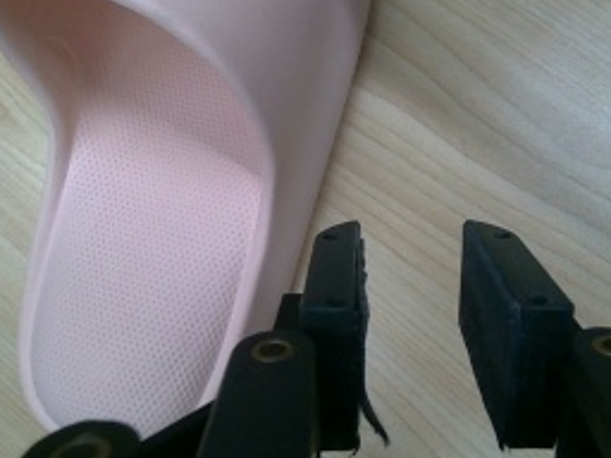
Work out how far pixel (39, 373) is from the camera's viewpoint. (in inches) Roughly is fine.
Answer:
7 inches.
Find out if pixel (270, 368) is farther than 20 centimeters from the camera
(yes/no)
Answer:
No.
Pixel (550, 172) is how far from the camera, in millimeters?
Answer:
179 millimeters.
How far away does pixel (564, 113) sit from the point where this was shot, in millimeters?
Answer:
179 millimeters.
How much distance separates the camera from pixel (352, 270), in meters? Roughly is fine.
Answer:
0.09 meters.
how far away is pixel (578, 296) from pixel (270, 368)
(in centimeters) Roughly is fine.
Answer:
15 centimeters.
